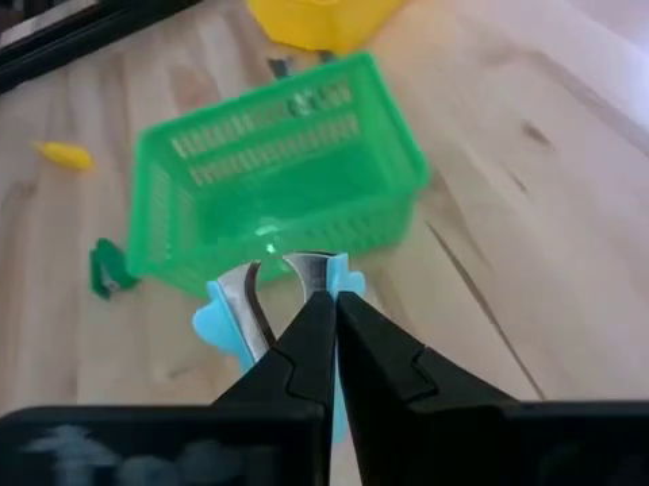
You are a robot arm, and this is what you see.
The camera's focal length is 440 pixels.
Input: whats closer to the camera the point at <373, 27> or the point at <267, 130>
(A) the point at <267, 130>
(B) the point at <373, 27>
Output: A
Input: Who's farther from the camera here, the point at <272, 95> or the point at <603, 386>?
(A) the point at <272, 95>
(B) the point at <603, 386>
Output: A
Input: Could you estimate how much farther the point at <519, 27> is from the camera than the point at <104, 315>?
(A) 6.1 cm
(B) 12.3 cm
(C) 3.0 cm
Output: A
Input: Tell me how far into the scene the point at <134, 375> sits, measured from the camera.
(A) 89.0 cm
(B) 46.1 cm
(C) 171.9 cm
(D) 23.8 cm
Output: D
